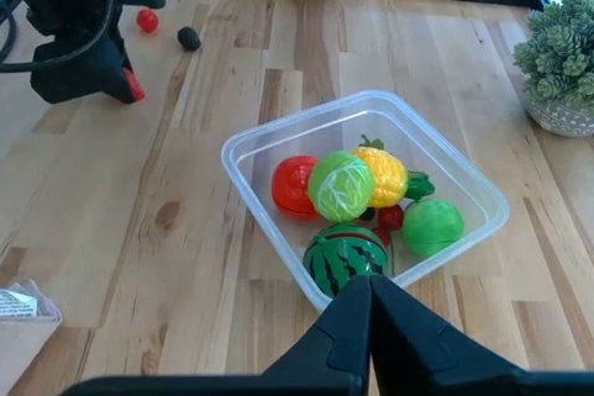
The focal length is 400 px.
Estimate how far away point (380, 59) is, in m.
0.56
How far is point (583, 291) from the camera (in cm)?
36.0
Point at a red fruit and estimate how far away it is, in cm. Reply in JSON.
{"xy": [392, 214], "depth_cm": 36.0}
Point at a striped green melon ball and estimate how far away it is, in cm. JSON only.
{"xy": [342, 178], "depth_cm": 28.4}
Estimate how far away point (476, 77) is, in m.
0.56
